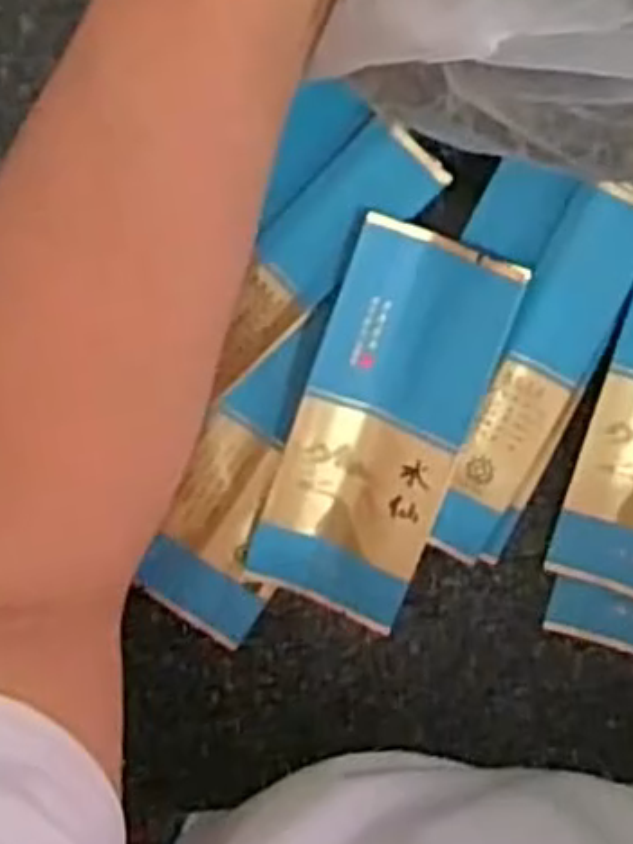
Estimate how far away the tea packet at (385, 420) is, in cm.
38.2
